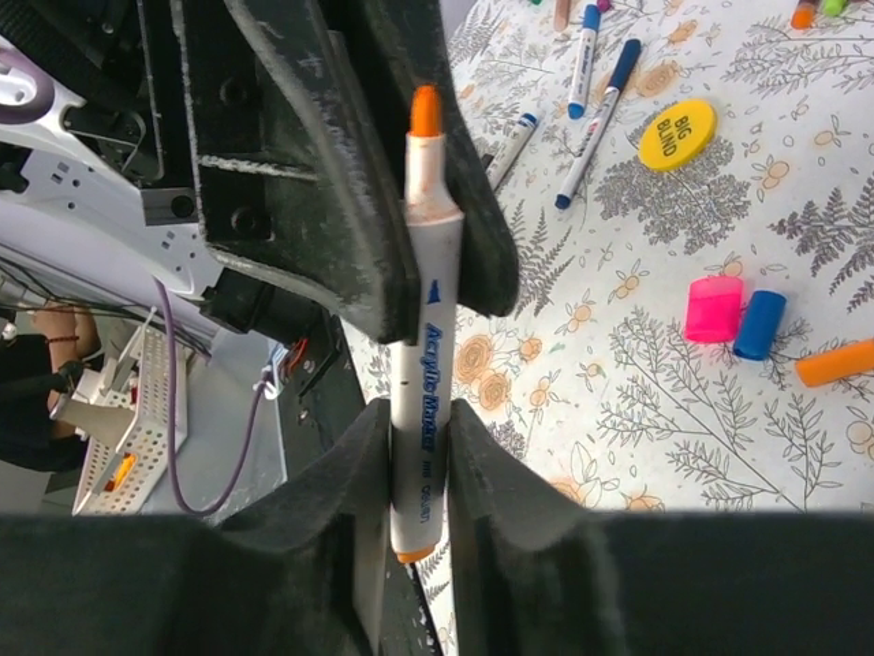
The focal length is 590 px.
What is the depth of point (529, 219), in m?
0.465
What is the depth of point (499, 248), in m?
0.099
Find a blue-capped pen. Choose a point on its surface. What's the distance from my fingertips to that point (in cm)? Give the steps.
Where the fingertips would meet: pixel (419, 407), depth ≈ 14.9 cm
Blue-capped pen: pixel (631, 51), depth ≈ 43.9 cm
Ahead = object depth − fingertip depth = 43.9 − 14.9 = 29.0 cm
Right of the fingertips ≈ 15.7 cm
Down from the fingertips ≈ -23.0 cm
Total distance = √(ahead² + right² + down²) = √(29.0² + 15.7² + (-23.0)²) = 40.2 cm
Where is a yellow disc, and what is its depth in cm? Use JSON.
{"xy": [679, 133], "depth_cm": 37.2}
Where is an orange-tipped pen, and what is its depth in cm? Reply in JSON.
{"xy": [426, 99], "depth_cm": 9.9}
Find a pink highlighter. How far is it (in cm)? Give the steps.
Location: (716, 293)
Opposite edges: (711, 342), (715, 276)
Size in pixels = √((715 − 711)² + (342 − 276)²) = 66 px
Physical size ≈ 3.4 cm
Depth = focal length × physical size ÷ size in pixels = 590 × 3.4 ÷ 66 = 30.4 cm
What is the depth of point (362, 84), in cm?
11.7
